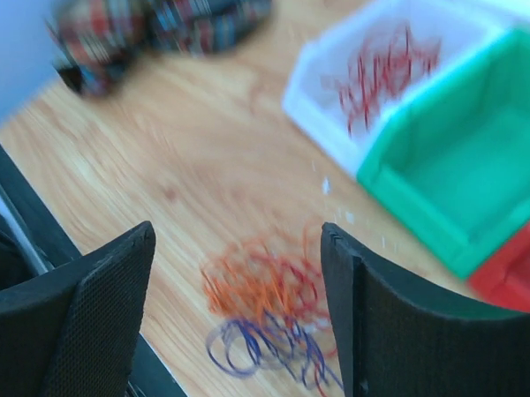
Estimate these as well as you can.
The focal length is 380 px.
Query: Is the plaid cloth @ (x=128, y=12) closer to the image's left edge than to its right edge?
Result: yes
Query: Would shoving the plaid cloth @ (x=128, y=12) rightward bring it closer to the middle of the picture?
Result: yes
